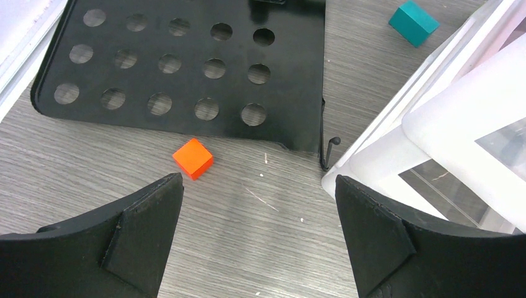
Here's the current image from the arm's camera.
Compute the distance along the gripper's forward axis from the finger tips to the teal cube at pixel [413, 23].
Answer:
9 inches
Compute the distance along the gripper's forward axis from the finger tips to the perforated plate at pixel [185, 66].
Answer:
6 inches
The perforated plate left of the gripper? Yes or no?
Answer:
yes
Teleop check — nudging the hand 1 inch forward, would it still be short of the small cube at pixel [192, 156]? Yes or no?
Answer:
yes
